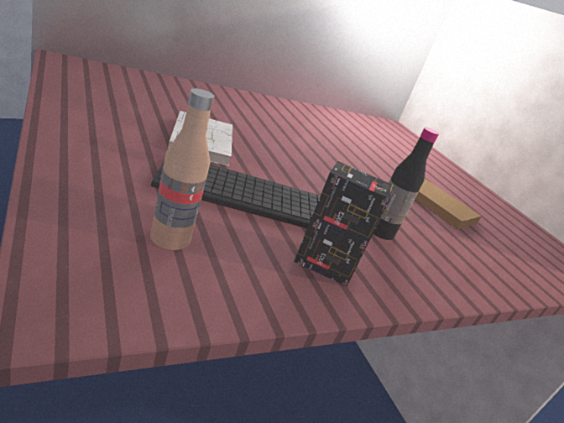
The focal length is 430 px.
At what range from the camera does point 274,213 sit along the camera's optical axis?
0.799m

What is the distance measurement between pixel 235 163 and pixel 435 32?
3.566 feet

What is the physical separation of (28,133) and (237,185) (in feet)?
1.268

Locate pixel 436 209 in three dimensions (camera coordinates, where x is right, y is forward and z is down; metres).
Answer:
(0.383, 1.062, -0.005)

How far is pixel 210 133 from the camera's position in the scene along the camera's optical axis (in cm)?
99.4

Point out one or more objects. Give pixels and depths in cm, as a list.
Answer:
- bottle [184,176]: 58.4 cm
- box [446,206]: 106.2 cm

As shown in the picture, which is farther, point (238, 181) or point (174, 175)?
point (238, 181)

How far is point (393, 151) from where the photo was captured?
4.596 ft

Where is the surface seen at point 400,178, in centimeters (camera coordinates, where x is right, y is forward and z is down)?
(22.5, 81.3, -6.3)

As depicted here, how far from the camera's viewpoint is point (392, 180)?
2.729 ft

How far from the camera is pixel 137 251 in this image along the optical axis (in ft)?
2.034

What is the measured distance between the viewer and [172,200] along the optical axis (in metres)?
0.602

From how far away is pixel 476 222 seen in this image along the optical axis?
1085 millimetres

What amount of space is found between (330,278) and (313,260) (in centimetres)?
4.0

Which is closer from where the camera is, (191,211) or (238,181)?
(191,211)

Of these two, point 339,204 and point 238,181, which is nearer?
point 339,204

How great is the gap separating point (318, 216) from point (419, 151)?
266 millimetres

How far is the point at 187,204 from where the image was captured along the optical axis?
2.000 feet
